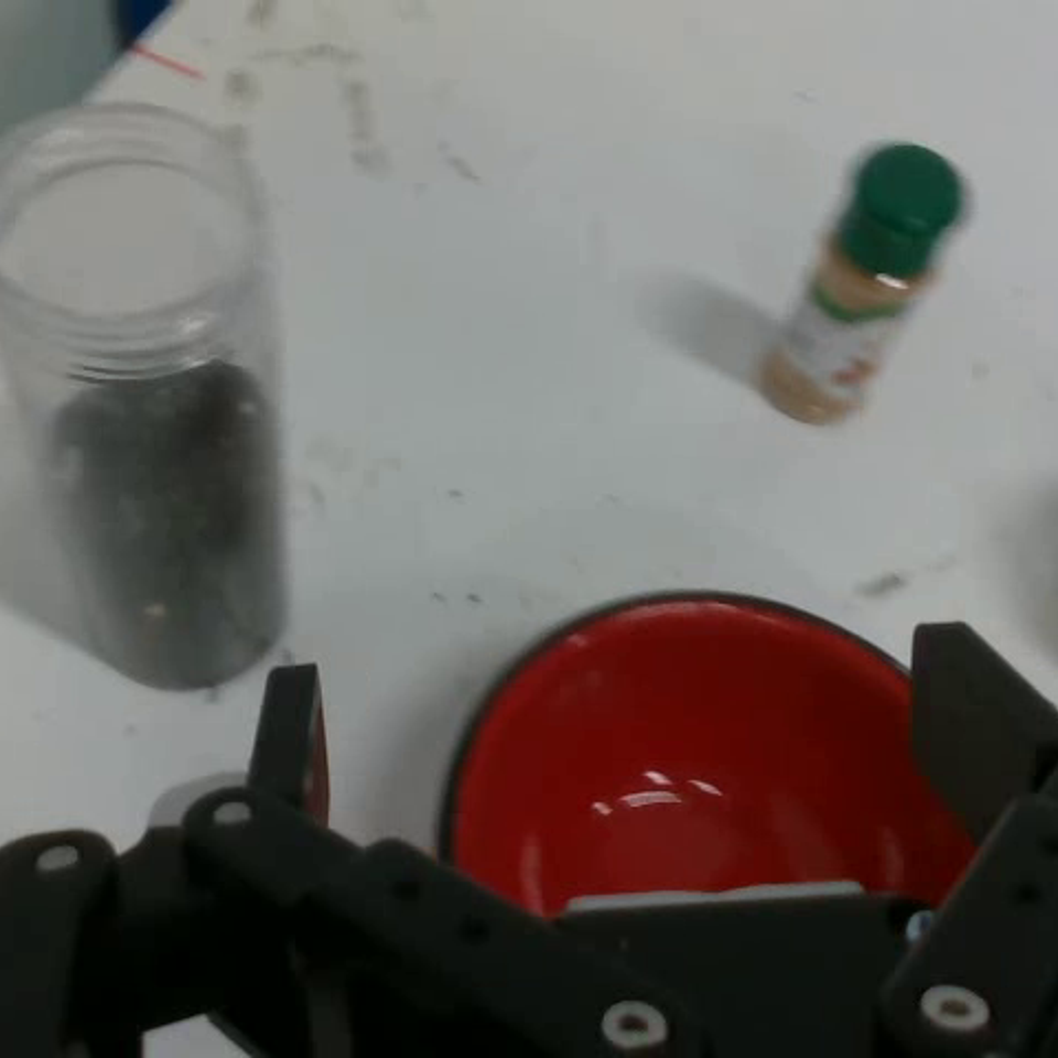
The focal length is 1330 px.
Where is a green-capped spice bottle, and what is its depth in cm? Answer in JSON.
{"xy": [909, 197], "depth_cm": 40.3}
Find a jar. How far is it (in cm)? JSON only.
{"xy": [115, 219], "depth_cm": 27.4}
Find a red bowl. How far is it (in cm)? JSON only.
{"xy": [697, 743], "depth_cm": 39.7}
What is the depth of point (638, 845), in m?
0.393
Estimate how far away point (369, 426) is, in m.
0.471
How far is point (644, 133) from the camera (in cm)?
55.5
